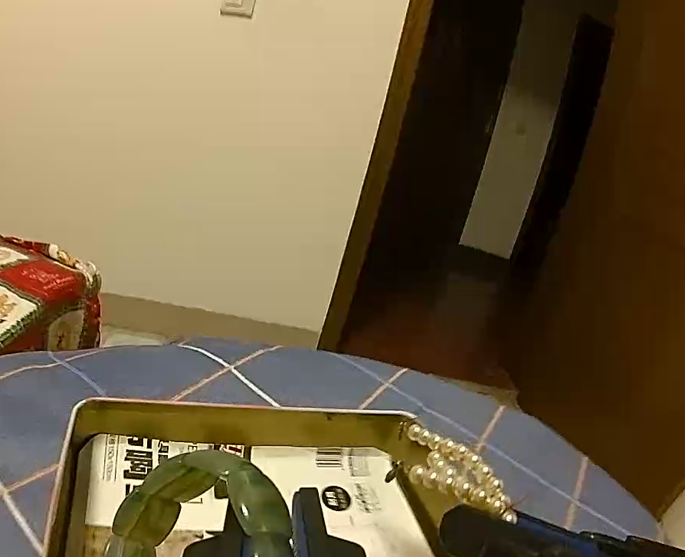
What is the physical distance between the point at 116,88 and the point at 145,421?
1209mm

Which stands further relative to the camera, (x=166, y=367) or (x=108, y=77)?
(x=108, y=77)

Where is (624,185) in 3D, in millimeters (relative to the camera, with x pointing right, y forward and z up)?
(930, 1339, 350)

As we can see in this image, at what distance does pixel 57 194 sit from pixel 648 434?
1817 mm

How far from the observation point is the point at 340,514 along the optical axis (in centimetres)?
24.3

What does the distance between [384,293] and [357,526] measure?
206.1cm

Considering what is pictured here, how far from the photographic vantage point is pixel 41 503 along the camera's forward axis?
0.184 m

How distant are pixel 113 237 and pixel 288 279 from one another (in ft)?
1.801

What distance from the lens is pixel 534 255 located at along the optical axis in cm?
327.0

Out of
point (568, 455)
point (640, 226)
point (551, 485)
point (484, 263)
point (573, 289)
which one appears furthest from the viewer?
point (484, 263)

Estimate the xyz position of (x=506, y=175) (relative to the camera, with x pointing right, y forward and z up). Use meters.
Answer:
(1.135, 3.081, 0.746)

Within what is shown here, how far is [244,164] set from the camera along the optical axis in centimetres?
128.2

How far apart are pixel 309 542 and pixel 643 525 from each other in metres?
0.349

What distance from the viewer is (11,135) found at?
3.643 ft

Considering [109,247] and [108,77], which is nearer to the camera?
[108,77]

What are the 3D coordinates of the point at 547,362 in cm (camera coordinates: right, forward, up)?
(76.9, 162.2, -27.2)

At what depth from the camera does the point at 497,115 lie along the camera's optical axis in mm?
2895

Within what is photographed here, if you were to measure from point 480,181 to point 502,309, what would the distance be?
91.5cm

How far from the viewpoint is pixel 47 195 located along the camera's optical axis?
1207 millimetres

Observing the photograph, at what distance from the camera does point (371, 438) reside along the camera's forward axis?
0.926ft

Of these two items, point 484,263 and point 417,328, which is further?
point 484,263

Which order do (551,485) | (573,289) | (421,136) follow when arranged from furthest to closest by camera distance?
(421,136), (573,289), (551,485)

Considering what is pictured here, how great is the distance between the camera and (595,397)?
1.305 metres
